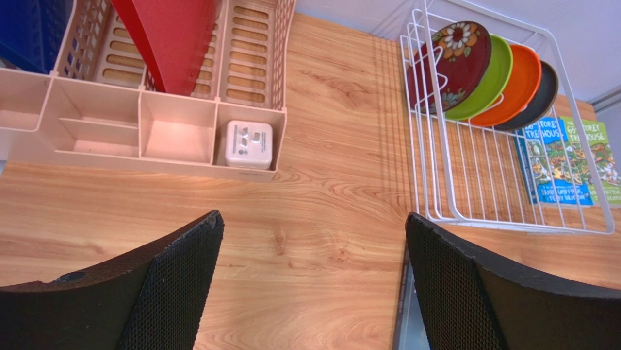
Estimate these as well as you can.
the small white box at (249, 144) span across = 56 millimetres
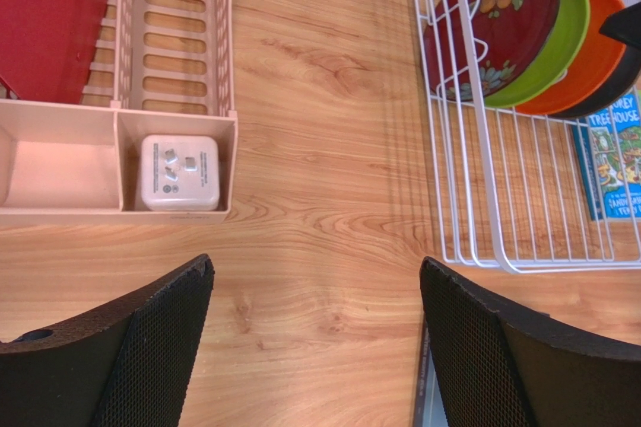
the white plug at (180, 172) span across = 57 millimetres
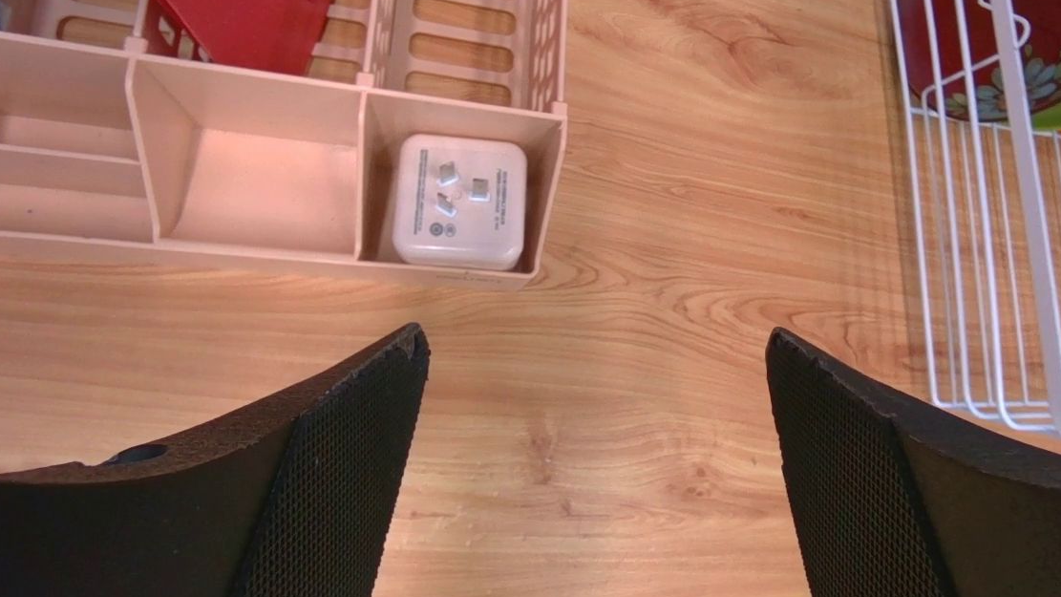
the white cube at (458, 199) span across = 56 millimetres
